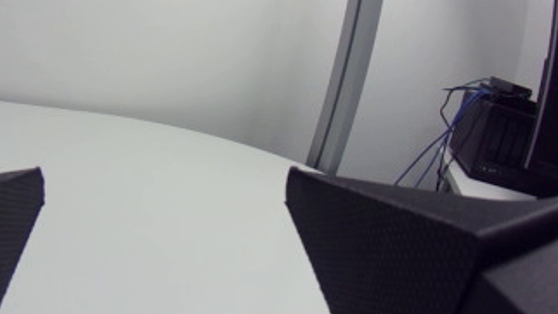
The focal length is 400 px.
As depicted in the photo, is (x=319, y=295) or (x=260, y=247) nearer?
(x=319, y=295)

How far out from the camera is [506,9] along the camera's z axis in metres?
1.377

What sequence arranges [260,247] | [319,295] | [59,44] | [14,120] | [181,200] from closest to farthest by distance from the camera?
[319,295]
[260,247]
[181,200]
[14,120]
[59,44]

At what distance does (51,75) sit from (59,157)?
265 millimetres

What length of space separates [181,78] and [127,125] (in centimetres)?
17.3

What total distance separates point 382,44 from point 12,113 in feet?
3.070

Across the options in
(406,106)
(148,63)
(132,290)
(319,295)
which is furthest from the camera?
(406,106)

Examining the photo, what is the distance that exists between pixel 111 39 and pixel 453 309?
78.2cm

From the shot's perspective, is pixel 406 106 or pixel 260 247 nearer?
pixel 260 247

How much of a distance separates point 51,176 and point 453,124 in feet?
3.210

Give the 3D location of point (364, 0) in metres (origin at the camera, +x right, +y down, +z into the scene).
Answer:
(0.171, -0.276, 0.684)

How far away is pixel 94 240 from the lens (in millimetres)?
371

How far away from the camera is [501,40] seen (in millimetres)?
1424

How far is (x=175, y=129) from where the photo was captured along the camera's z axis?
763mm

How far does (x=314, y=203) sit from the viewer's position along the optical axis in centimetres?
9.9

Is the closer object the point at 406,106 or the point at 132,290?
the point at 132,290

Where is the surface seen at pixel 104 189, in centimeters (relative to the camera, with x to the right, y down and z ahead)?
(-21.8, 4.8, 47.0)

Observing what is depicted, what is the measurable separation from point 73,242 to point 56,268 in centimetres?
4.7

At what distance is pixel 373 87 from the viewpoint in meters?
1.102

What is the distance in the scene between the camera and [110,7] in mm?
674

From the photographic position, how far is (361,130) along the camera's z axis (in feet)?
3.746

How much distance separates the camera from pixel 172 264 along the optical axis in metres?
0.383

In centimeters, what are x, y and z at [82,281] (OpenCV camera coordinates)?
(-16.5, 11.9, 31.0)
